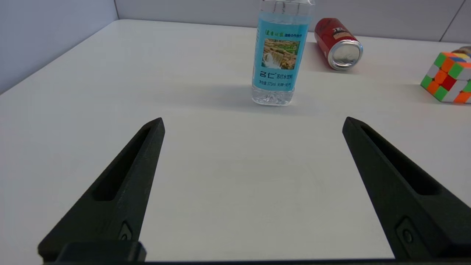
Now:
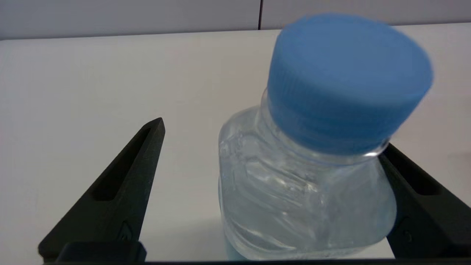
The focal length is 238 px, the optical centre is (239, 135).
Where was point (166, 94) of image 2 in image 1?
[221, 46]
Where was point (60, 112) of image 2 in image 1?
[162, 45]
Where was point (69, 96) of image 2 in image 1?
[167, 41]
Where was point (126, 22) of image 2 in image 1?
[200, 16]
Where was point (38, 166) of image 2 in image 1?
[153, 60]
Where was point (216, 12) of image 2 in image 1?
[255, 15]
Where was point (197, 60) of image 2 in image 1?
[240, 36]
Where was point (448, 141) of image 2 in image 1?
[391, 79]
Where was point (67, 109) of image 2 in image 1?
[166, 45]
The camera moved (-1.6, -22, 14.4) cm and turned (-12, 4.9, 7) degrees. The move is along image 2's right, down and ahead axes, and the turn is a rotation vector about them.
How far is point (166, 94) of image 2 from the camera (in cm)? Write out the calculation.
Same point in image 1: (221, 46)
Lens distortion: small
Corrected for the turn = (221, 46) rotated by (12, -4.9, -7) degrees = (182, -14)
Parallax in y = -14 - 94 = -108 px
Pixels from centre = -14 - 135 = -149 px
Depth = (focal length * move down - pixels from centre * move ahead) / parallax = (238 * (-22) - (-149) * 14.4) / (-108) = (-5236 - (-2145.6)) / (-108) = -3090.4 / (-108) = 28.6 cm
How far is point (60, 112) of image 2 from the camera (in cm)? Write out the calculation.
Same point in image 1: (162, 45)
Lens distortion: small
Corrected for the turn = (162, 45) rotated by (12, -4.9, -7) degrees = (113, -9)
Parallax in y = -9 - 112 = -121 px
Pixels from centre = -9 - 135 = -144 px
Depth = (focal length * move down - pixels from centre * move ahead) / parallax = (238 * (-22) - (-144) * 14.4) / (-121) = (-5236 - (-2073.6)) / (-121) = -3162.4 / (-121) = 26.1 cm
